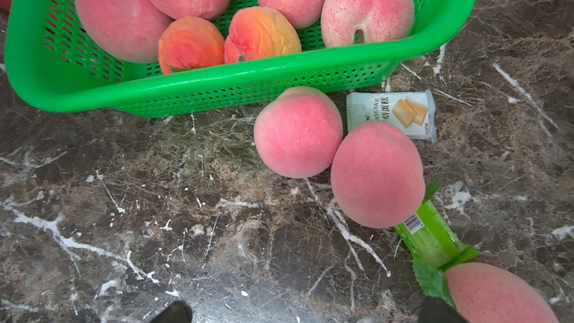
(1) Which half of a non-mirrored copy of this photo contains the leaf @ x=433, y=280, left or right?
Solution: right
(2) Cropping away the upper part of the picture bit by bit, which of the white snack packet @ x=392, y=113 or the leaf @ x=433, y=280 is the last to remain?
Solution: the leaf
